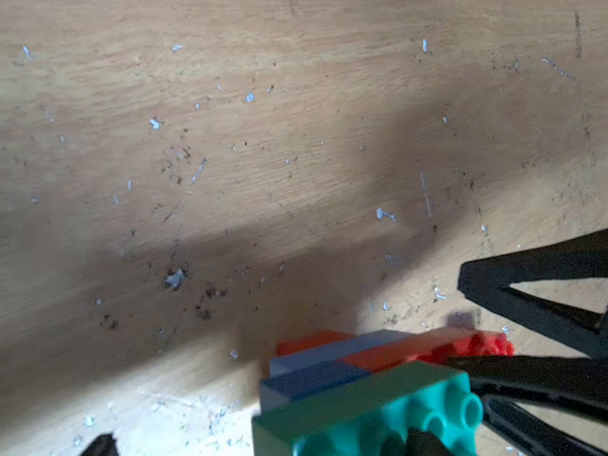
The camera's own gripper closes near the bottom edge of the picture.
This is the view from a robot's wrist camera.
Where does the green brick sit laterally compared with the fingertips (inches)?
0.6 to the right
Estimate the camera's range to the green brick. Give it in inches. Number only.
3.3
